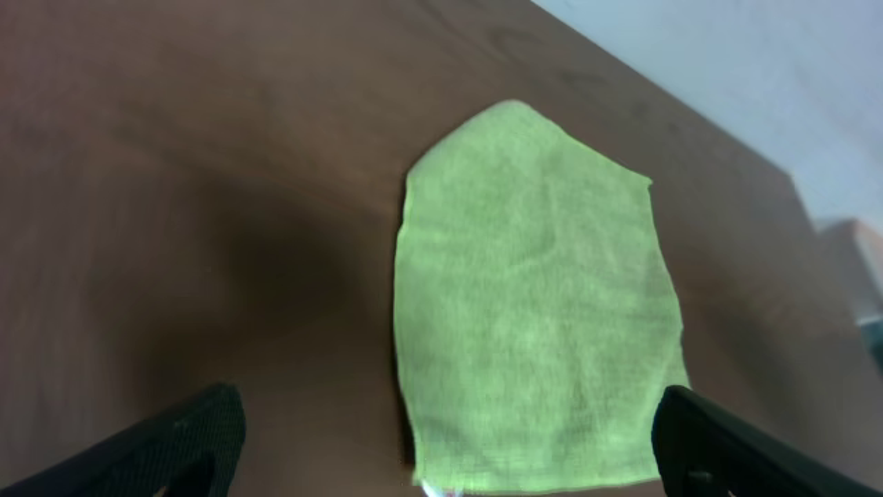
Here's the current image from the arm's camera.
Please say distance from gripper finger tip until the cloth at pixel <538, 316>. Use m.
0.246
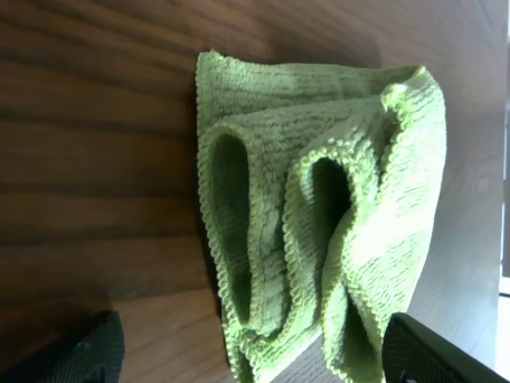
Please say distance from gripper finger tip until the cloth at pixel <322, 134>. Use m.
0.060
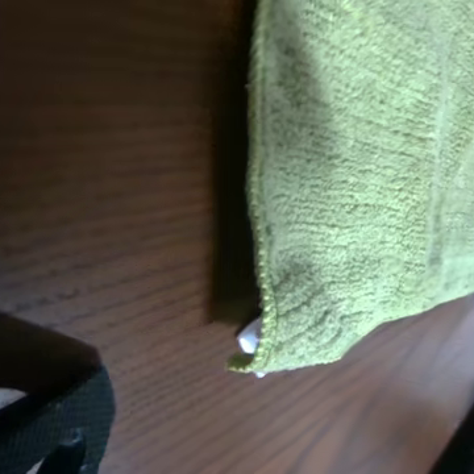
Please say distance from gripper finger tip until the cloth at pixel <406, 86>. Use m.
0.116
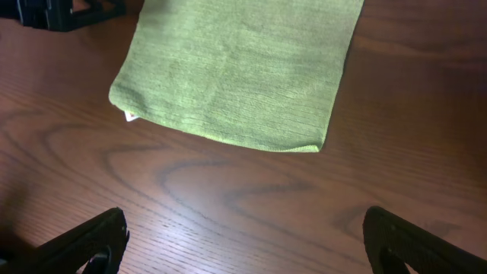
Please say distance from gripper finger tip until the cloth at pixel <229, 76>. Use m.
0.265
